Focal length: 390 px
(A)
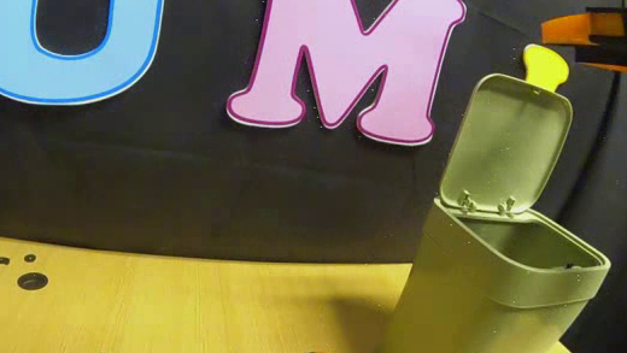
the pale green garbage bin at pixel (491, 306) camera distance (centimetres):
32.7
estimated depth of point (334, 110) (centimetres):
58.1
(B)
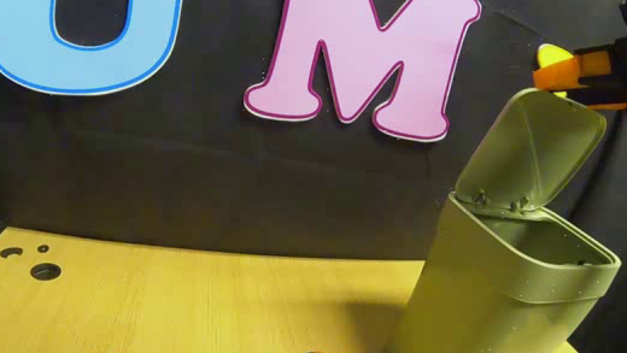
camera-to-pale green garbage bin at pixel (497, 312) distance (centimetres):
33.2
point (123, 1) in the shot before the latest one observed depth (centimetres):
39.2
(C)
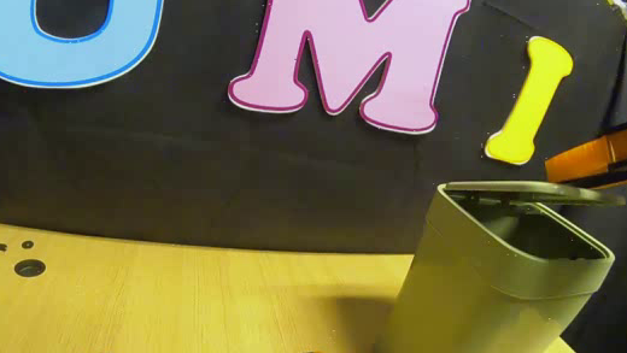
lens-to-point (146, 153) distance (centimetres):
52.6
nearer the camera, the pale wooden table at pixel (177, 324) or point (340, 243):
pale wooden table at pixel (177, 324)
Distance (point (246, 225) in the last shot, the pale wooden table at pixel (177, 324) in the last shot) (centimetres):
23.9
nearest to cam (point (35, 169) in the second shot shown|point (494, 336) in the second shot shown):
point (494, 336) in the second shot shown
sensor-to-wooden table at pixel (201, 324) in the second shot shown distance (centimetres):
50.4
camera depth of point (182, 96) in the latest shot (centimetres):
49.5
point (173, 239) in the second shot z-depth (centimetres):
63.7
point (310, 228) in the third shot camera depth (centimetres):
70.4
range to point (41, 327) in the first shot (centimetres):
40.2
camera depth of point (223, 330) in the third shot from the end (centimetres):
51.6
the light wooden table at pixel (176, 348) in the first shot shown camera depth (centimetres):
45.4
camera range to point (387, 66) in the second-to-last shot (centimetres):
56.7
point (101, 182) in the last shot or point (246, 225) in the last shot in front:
point (101, 182) in the last shot
